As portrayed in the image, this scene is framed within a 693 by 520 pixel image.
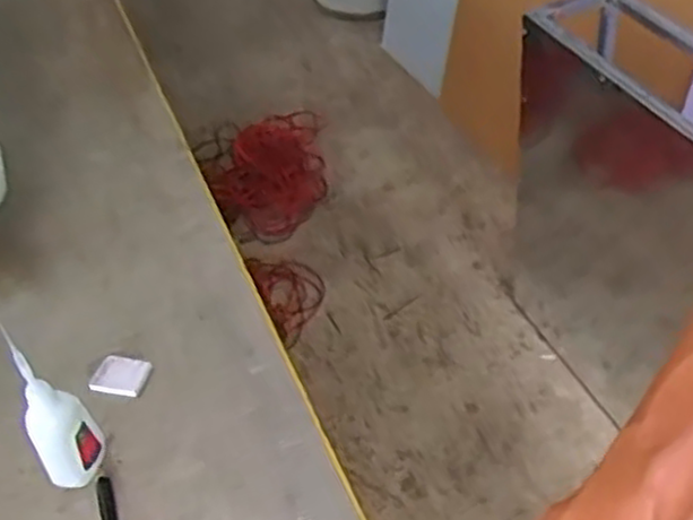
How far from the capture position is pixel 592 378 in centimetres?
152.9

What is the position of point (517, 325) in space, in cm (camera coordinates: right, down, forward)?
(32.6, 12.4, 159.9)

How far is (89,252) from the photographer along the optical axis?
718 millimetres

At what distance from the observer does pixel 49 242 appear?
0.724 metres

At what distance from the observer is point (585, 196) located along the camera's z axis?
177.4cm

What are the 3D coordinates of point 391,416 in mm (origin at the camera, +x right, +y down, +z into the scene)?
(80, 276, 1487)

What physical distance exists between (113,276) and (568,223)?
1.239 m

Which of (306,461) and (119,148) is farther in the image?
(119,148)

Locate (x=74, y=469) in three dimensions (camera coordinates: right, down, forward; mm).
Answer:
(-171, 132, 538)

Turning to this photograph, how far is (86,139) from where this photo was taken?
2.722 ft

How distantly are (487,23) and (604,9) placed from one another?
30.10 inches

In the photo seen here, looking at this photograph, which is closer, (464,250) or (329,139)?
(464,250)

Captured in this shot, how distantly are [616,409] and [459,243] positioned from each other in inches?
18.78

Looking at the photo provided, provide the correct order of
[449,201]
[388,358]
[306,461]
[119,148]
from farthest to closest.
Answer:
[449,201] → [388,358] → [119,148] → [306,461]

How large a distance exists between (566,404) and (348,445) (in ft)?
1.273

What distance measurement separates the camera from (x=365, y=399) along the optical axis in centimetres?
149.7

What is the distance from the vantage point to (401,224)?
6.027ft

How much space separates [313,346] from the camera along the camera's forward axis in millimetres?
1610

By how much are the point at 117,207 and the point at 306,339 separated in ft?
2.982

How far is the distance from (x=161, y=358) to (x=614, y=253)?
1.367 meters

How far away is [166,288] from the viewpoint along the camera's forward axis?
2.220ft

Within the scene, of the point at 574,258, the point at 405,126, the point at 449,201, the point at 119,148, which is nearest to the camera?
the point at 119,148
